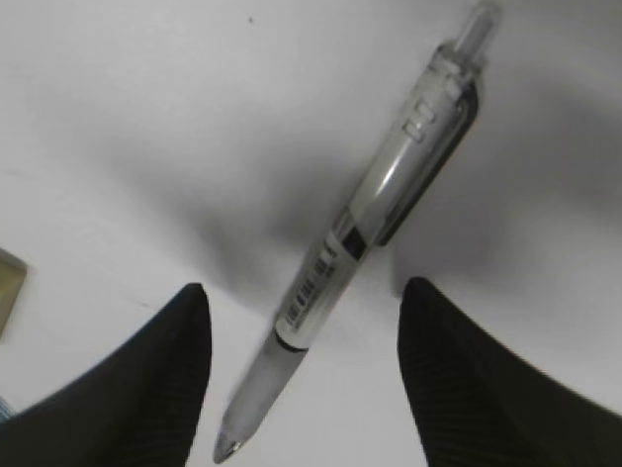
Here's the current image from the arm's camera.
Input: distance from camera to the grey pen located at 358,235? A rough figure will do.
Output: 12 centimeters
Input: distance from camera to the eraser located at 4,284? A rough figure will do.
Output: 13 centimeters
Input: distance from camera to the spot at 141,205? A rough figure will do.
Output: 13 centimeters
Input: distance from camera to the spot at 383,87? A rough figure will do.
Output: 11 centimeters
